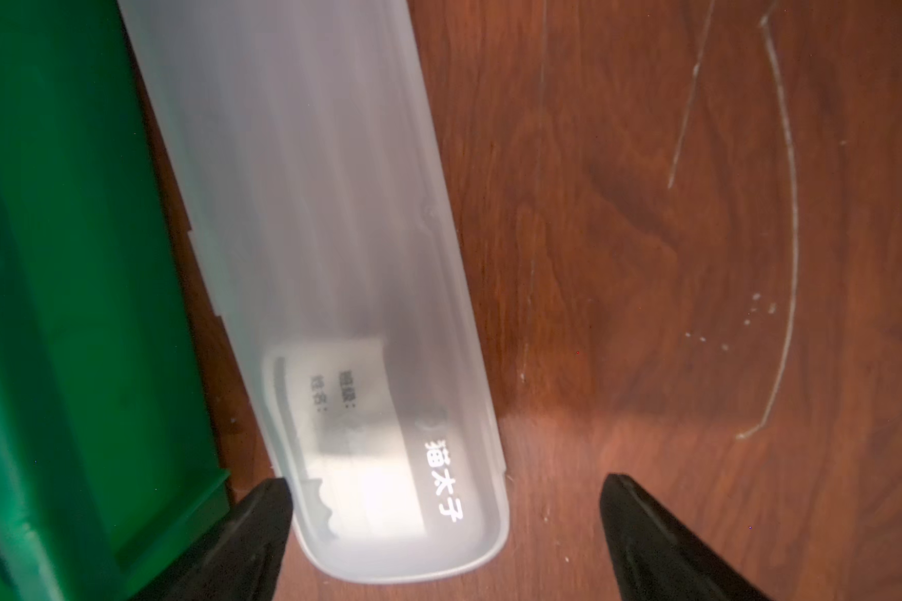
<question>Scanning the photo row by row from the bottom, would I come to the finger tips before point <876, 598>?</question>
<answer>No.</answer>
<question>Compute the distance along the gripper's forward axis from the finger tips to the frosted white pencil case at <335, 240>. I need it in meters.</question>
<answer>The forward distance from the fingertips along the gripper's axis to the frosted white pencil case at <335, 240> is 0.045 meters.</answer>
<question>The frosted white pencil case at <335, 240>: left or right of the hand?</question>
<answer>Aligning the TCP with the frosted white pencil case at <335, 240> requires a shift to the left.</answer>
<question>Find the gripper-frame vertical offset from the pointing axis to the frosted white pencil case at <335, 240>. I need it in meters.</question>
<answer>For the arm to point straight at the frosted white pencil case at <335, 240>, its up/down shift in the end effector's frame is 0.055 meters up.</answer>
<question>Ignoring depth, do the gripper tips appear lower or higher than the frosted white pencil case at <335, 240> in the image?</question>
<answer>In the image, the gripper tips appear lower than the frosted white pencil case at <335, 240>.</answer>
